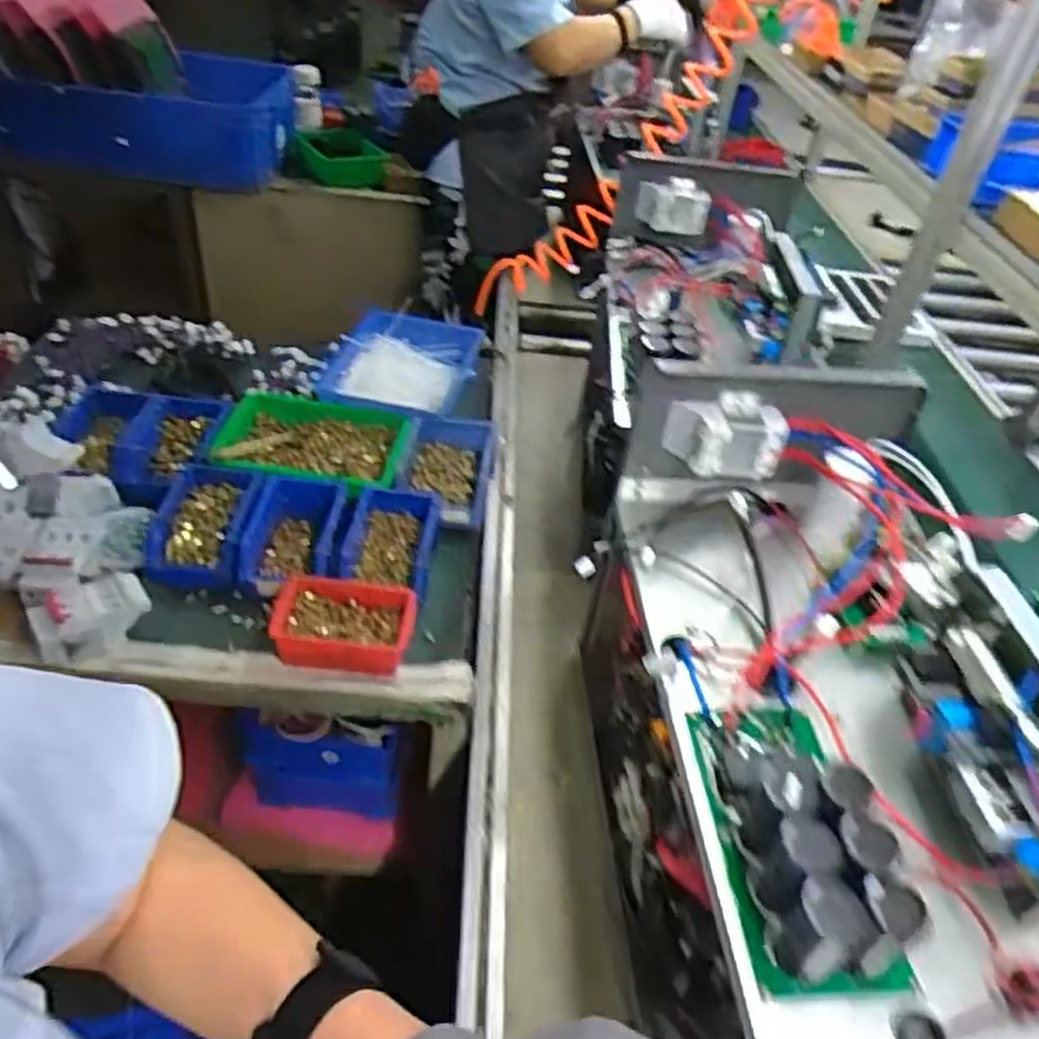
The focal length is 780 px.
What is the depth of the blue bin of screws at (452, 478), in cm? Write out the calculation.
Opposite edges: (450, 418), (450, 525)
Actual span ≈ 15.0 cm
Span in the image = 525 - 418 = 107 px
Depth = focal length · actual span / span in the image = 780 · 15.0 / 107 = 109.3 cm
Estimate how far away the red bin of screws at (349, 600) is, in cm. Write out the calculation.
Opposite edges: (269, 617), (412, 635)
Actual span ≈ 16.3 cm
Span in the image = √((412 - 269)² + (635 - 617)²) = 144 px
Depth = focal length · actual span / span in the image = 780 · 16.3 / 144 = 88.3 cm
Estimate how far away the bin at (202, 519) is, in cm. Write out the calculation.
Opposite edges: (217, 466), (180, 589)
Actual span ≈ 15.6 cm
Span in the image = √((217 - 180)² + (589 - 466)²) = 128 px
Depth = focal length · actual span / span in the image = 780 · 15.6 / 128 = 95.1 cm
